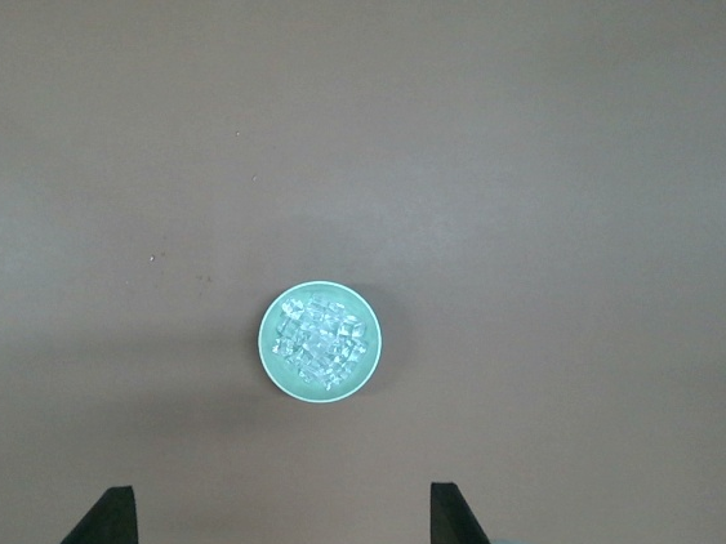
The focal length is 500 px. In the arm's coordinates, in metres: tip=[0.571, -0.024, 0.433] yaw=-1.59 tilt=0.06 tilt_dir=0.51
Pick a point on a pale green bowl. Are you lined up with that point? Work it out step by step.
Pale green bowl: at (280, 370)
Where the gripper would land: (314, 339)
Error right in the image ≈ -0.039 m
Error up in the image ≈ -0.035 m
Image right, in the arm's axes = (cos(yaw), sin(yaw)) = (cos(-1.59), sin(-1.59)) = (-0.019, -1.000)
Image up, in the arm's axes = (-sin(yaw), cos(yaw)) = (1.000, -0.019)
Move = error right × image right + error up × image up = -0.039 × (-0.019, -1.000) + (-0.035) × (1.000, -0.019) = (-0.034, 0.040) m
Goal = tip + move = (0.571, -0.024) + (-0.034, 0.040) = (0.537, 0.016) m
Length of the move = √((-0.034)² + 0.040²) = 0.052 m
Lined up (within 0.02 m)? 0.052 ≥ 0.02, so no
